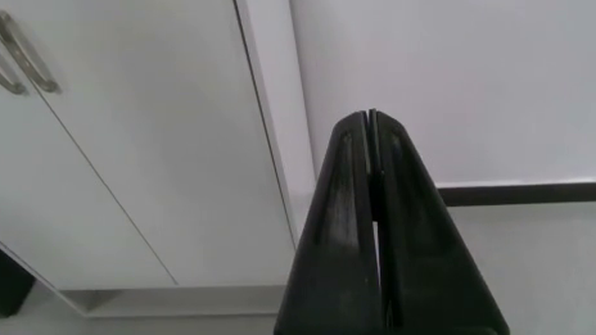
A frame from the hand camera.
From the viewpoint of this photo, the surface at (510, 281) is 0.876 m away.
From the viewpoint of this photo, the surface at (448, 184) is 1.059 m away.
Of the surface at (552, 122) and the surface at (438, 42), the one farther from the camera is the surface at (552, 122).
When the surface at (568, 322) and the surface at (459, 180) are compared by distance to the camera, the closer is the surface at (568, 322).
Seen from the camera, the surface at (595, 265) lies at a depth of 0.864 m.
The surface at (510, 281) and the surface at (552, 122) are 0.375 m apart.
